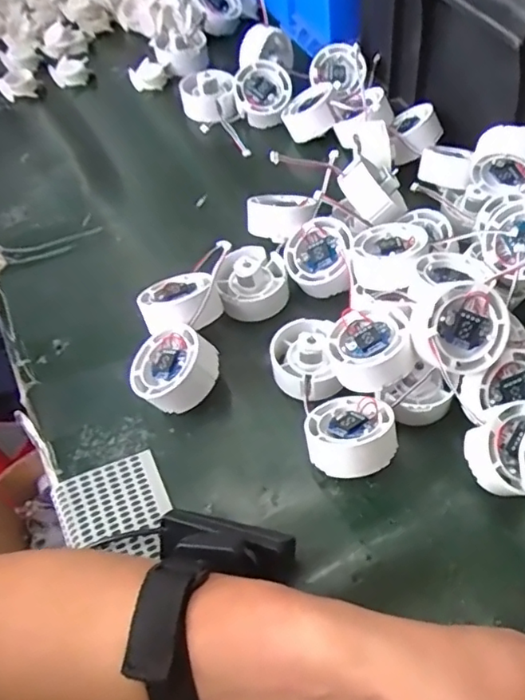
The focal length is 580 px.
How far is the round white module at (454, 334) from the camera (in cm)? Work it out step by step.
Edge pixels: (409, 328), (510, 328)
Physical size ≈ 6.1 cm
Apparent size = 510 - 409 = 101 px
Distance = focal length · physical size / apparent size = 580 · 6.1 / 101 = 35.0 cm
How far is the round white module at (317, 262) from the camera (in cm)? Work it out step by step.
Edge pixels: (318, 217), (318, 299)
Physical size ≈ 6.2 cm
Apparent size = 299 - 217 = 82 px
Distance = focal length · physical size / apparent size = 580 · 6.2 / 82 = 43.9 cm
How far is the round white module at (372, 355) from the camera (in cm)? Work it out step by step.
Edge pixels: (328, 352), (414, 352)
Physical size ≈ 5.5 cm
Apparent size = 414 - 328 = 86 px
Distance = focal length · physical size / apparent size = 580 · 5.5 / 86 = 37.1 cm
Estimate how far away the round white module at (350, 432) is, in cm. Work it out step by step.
Edge pixels: (305, 437), (397, 437)
Physical size ≈ 5.6 cm
Apparent size = 397 - 305 = 92 px
Distance = focal length · physical size / apparent size = 580 · 5.6 / 92 = 35.3 cm
